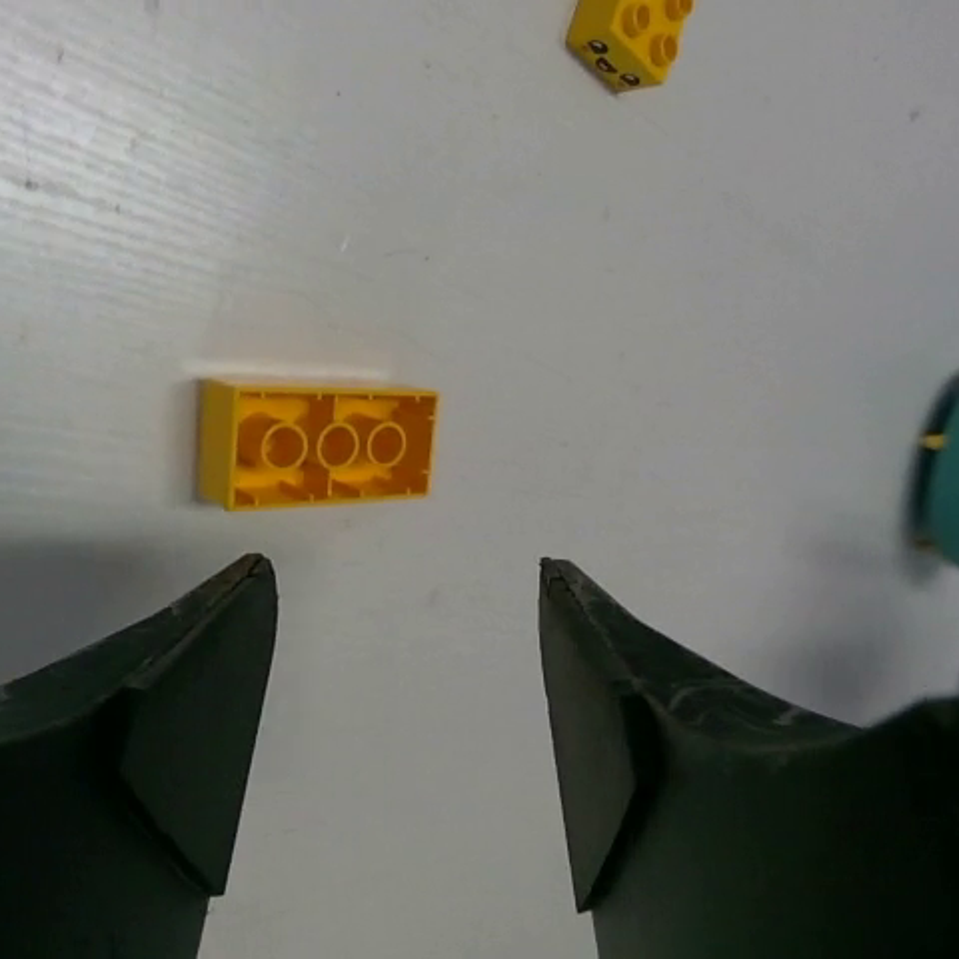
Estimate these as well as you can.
What's the grasp width for the long yellow brick?
a. 16 mm
b. 32 mm
=> b. 32 mm
How big is the long yellow brick along its longest side?
a. 10 mm
b. 19 mm
c. 68 mm
d. 36 mm
=> c. 68 mm
For this image, determine the depth of the long yellow brick.
a. 506 mm
b. 134 mm
c. 209 mm
d. 325 mm
=> c. 209 mm
